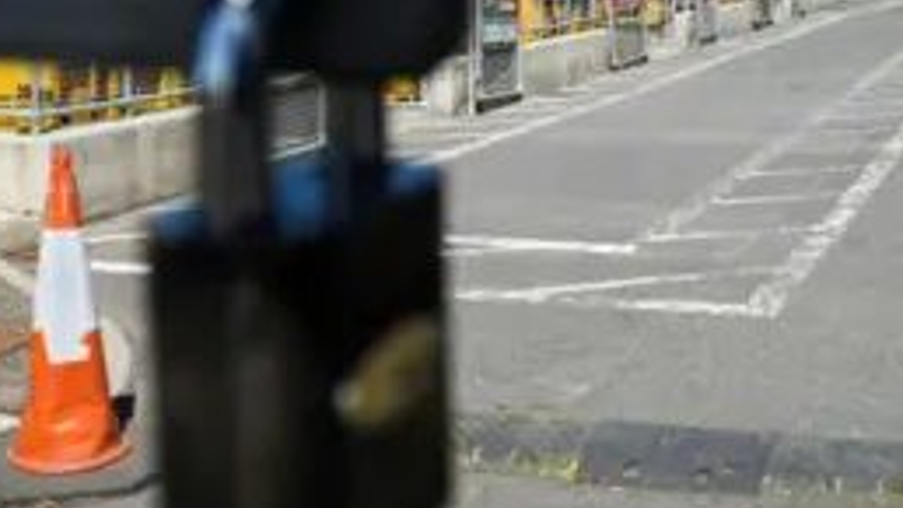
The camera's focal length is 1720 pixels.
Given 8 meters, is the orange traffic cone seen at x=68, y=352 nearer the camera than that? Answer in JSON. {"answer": true}
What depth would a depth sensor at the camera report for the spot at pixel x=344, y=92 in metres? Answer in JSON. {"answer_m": 1.26}
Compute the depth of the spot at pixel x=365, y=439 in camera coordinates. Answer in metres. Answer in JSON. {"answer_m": 1.22}
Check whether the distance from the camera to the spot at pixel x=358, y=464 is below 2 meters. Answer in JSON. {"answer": true}
